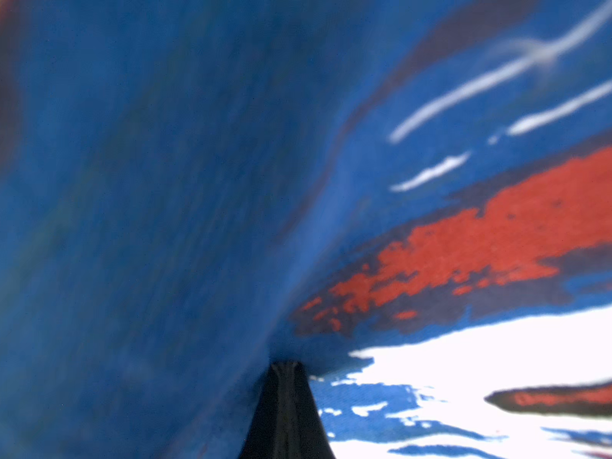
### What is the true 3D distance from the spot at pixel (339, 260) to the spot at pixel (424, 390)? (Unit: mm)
About 50 mm

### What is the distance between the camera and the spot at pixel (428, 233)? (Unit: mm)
About 65 mm

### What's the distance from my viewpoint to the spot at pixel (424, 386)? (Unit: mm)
About 85 mm

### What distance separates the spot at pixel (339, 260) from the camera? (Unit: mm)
About 74 mm

